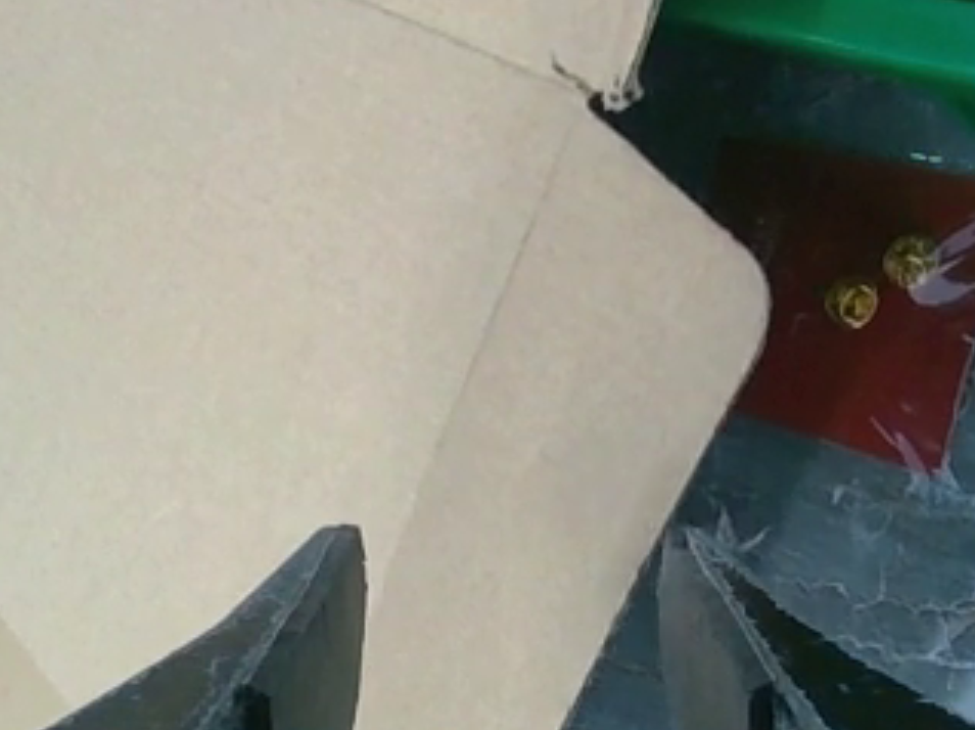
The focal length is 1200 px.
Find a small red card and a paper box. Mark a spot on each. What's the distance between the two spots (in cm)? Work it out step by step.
Small red card: pixel (881, 384), depth ~ 24.2 cm
Paper box: pixel (194, 222), depth ~ 24.2 cm
Offset in the image plane ~ 14.3 cm
Depth offset = 24.2 - 24.2 = 0.0 cm
Total distance = sqrt(offset in the image plane**2 + depth offset**2) = sqrt(14.3**2 + 0.0**2) = 14.3 cm
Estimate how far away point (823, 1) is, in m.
0.192
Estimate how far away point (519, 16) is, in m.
0.189
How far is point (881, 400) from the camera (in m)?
0.241
